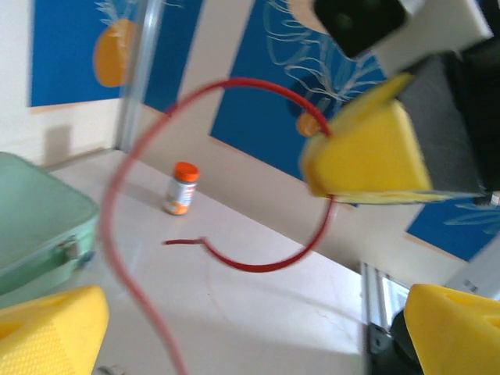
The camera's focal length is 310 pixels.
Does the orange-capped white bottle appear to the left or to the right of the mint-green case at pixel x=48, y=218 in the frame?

Right.

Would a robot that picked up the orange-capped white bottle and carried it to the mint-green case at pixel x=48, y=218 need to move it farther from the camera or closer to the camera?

Closer.

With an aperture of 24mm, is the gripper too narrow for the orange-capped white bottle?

Yes.

